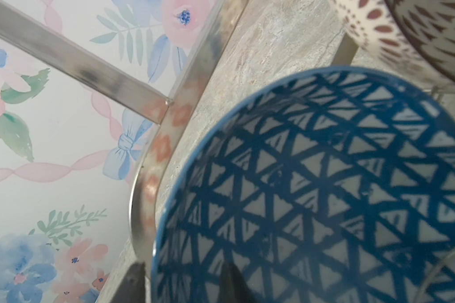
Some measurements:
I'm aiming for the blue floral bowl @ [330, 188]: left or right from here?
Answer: right
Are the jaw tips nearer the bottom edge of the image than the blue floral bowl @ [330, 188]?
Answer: yes
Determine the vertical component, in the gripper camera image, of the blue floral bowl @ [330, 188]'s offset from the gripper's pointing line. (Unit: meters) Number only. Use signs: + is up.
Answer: +0.005
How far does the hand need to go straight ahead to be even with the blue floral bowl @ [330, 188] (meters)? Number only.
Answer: 0.035
